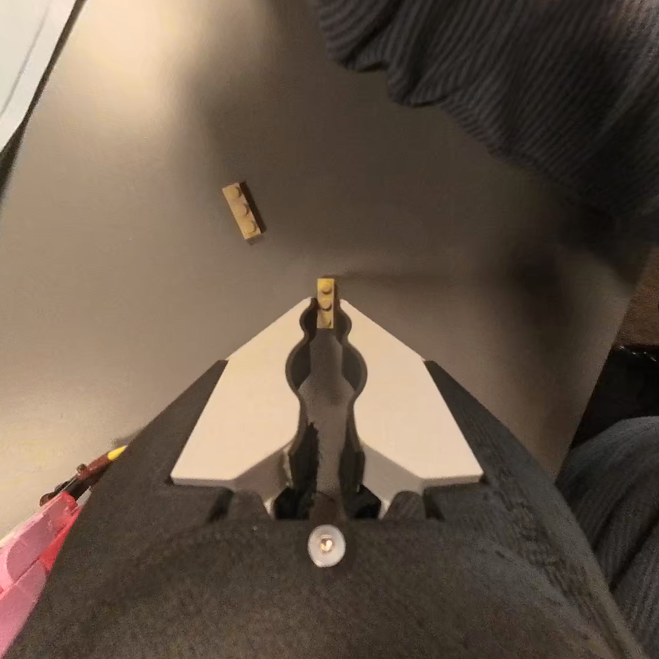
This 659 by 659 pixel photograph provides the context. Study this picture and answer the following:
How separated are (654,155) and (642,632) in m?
0.25

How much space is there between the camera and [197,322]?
0.486 ft

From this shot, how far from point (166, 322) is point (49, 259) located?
0.177 feet

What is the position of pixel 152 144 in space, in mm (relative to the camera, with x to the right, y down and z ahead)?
(-78, -82, 139)

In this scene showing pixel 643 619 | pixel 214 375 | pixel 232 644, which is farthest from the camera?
pixel 643 619

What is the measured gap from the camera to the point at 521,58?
0.12 meters

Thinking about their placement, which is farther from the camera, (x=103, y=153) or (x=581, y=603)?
(x=103, y=153)

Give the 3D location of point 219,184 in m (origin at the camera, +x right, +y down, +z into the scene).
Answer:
(-0.051, -0.067, 0.145)

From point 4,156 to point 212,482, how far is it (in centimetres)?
16.6

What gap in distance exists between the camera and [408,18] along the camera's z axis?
10.9 centimetres

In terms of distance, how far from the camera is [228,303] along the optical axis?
150mm

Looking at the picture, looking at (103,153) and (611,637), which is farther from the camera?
(103,153)

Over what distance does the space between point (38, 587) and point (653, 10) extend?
257mm

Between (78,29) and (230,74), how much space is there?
61 mm

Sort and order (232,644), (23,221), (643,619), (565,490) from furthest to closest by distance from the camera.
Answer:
(565,490), (643,619), (23,221), (232,644)

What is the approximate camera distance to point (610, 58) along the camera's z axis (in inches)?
4.38

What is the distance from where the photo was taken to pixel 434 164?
0.520ft

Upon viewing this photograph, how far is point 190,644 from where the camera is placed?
0.04 metres

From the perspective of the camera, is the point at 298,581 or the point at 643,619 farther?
the point at 643,619

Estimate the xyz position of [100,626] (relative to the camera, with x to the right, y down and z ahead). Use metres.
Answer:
(-0.031, 0.040, 0.041)

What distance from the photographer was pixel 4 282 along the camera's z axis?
0.14 meters

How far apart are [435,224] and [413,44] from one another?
0.07m

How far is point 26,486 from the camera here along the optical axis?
14.2cm
